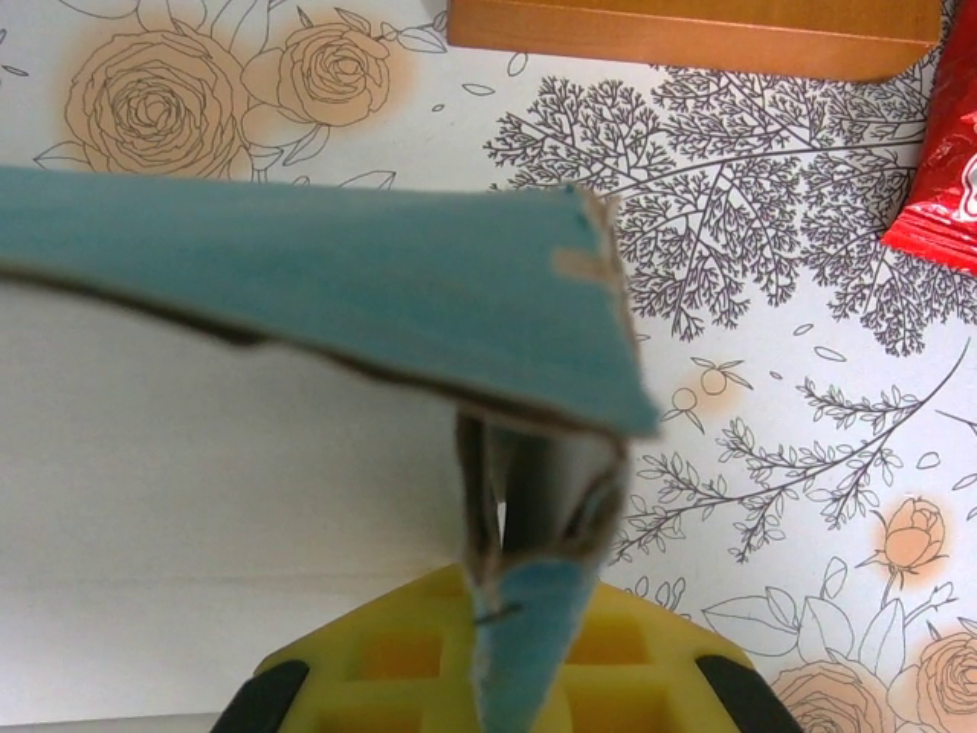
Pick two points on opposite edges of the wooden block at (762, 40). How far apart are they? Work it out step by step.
Real span ≈ 11.9 cm
Endpoints: (449, 40), (938, 40)
Span in the image = 938 − 449 = 489 px
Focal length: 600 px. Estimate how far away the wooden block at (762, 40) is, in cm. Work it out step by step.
Distance from the camera = focal length × real span ÷ span in the image = 600 × 11.9 ÷ 489 = 14.6 cm
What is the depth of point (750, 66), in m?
0.154
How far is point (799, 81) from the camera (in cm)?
15.8
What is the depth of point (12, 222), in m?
0.125
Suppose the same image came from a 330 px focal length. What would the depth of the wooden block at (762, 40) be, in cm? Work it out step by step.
Distance from the camera = focal length × real span ÷ span in the image = 330 × 11.9 ÷ 489 = 8.0 cm
